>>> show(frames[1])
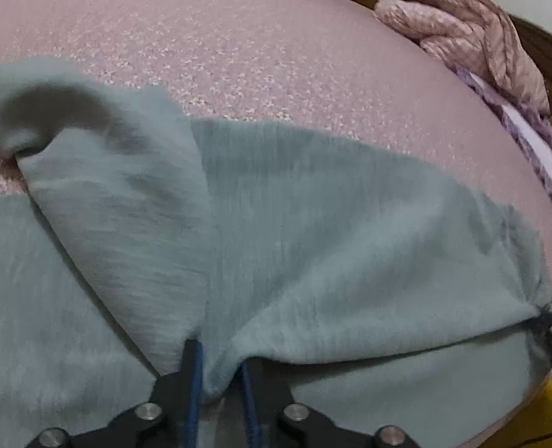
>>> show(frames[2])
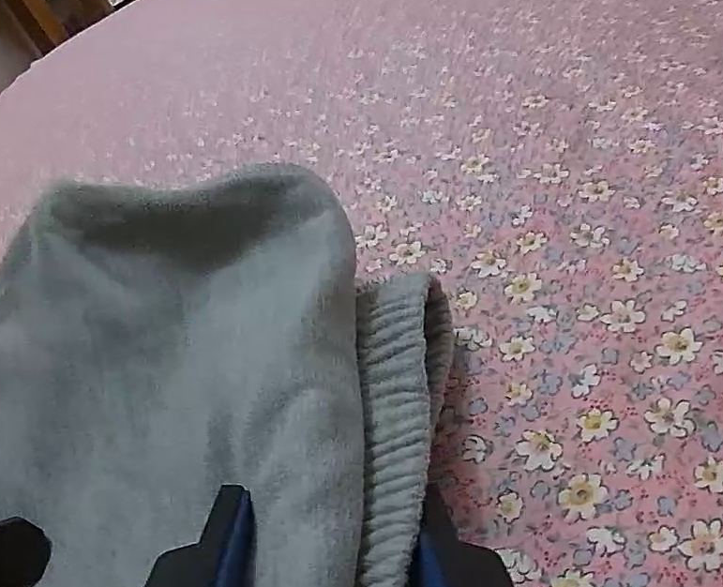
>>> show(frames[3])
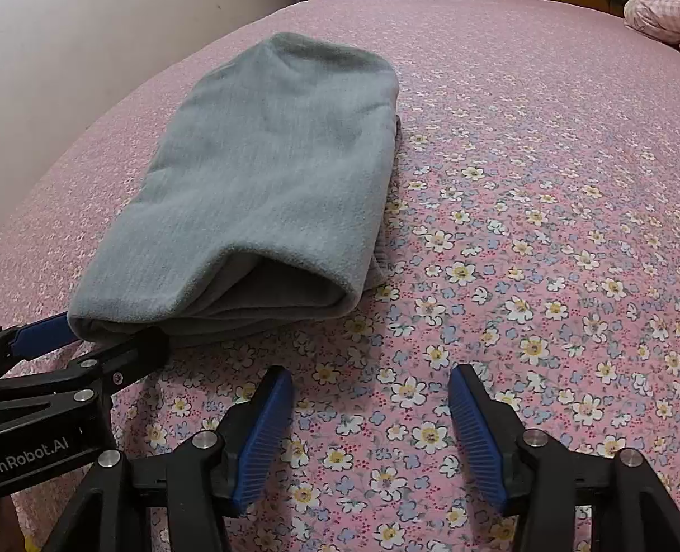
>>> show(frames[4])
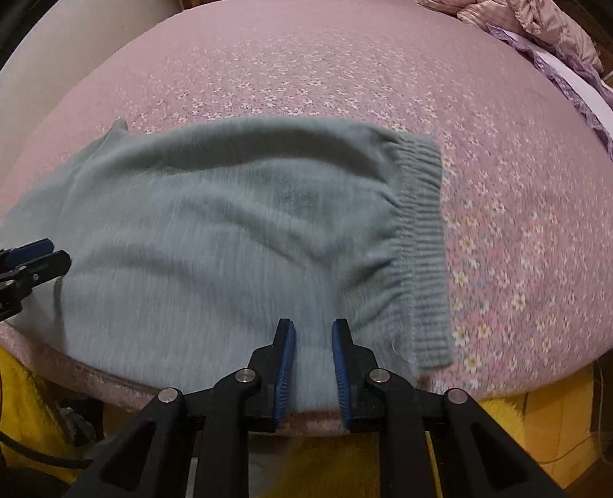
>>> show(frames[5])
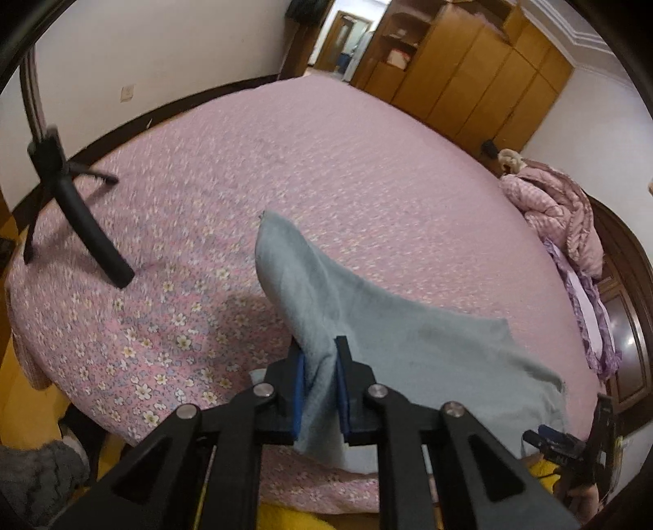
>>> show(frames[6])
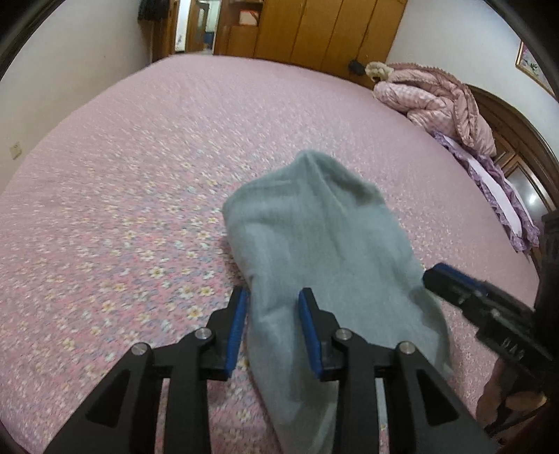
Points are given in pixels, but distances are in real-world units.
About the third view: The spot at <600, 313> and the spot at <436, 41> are 45cm apart.
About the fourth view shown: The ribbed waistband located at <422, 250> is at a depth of 10cm.
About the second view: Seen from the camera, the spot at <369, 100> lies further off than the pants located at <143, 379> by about 17cm.
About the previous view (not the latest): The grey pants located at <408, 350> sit 22cm from the camera.
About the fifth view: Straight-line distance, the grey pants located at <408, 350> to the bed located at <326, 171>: 27cm.
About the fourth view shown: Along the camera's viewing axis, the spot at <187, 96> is 23cm out.
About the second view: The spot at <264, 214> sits 16cm from the camera.
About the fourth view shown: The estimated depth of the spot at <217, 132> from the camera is 14cm.
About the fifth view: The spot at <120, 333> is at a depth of 14cm.
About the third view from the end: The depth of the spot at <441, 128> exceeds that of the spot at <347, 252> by 6cm.
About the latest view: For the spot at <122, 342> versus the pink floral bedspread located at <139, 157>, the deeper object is the pink floral bedspread located at <139, 157>.
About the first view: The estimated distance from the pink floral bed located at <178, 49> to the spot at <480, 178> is 45cm.
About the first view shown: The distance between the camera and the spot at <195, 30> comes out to 38cm.
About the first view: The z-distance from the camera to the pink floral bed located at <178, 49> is 33cm.
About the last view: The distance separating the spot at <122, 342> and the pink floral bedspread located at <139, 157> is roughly 19cm.
